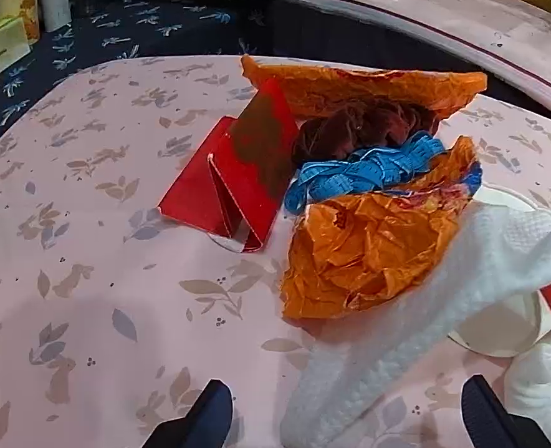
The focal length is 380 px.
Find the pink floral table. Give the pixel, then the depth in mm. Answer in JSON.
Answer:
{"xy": [31, 347], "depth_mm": 160}

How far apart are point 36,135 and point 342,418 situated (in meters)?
0.350

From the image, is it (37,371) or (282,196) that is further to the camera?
(282,196)

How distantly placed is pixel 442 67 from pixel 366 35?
0.144m

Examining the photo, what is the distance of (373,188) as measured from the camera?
0.601 feet

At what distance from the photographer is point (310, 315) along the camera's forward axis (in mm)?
157

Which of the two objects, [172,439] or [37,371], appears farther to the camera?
[37,371]

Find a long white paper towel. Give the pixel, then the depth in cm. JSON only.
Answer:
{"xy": [437, 311], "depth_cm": 9.8}

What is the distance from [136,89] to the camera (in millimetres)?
343

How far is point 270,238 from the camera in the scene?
0.658ft

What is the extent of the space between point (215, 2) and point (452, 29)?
1.429 ft

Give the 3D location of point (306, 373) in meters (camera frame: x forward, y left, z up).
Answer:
(0.146, -0.012, -0.060)

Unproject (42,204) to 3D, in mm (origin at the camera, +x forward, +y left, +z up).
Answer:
(234, 165, 19)

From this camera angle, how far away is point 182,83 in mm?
340

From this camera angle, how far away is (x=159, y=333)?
0.164m

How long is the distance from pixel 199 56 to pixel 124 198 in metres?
0.236

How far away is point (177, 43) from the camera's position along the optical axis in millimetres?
527

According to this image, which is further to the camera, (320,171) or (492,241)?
(320,171)

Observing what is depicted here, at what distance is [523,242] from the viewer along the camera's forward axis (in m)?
0.096
